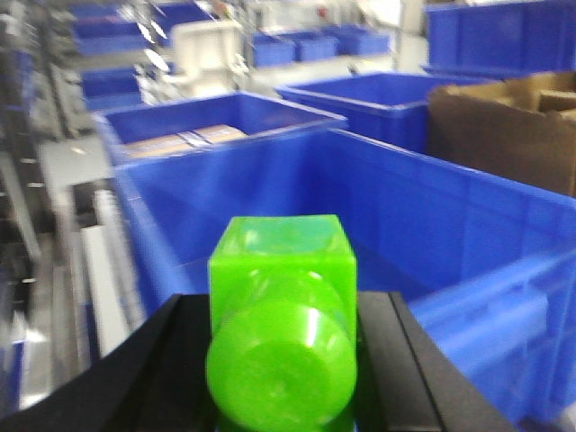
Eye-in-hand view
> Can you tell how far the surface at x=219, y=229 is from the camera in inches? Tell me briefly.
Roughly 24.9 inches from the viewpoint.
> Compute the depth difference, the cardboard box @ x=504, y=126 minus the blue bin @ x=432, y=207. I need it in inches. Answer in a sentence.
My estimate is 5.1 inches.
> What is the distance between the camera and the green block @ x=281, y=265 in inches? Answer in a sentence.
Its depth is about 3.5 inches.
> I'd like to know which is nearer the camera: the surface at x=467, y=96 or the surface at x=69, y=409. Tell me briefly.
Looks like the surface at x=69, y=409.
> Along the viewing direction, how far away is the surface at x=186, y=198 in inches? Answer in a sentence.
I'd estimate 23.4 inches.
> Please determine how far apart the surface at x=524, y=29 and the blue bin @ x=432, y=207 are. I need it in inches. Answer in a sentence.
It's about 26.2 inches.
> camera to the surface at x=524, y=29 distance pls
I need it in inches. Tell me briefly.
About 36.9 inches from the camera.
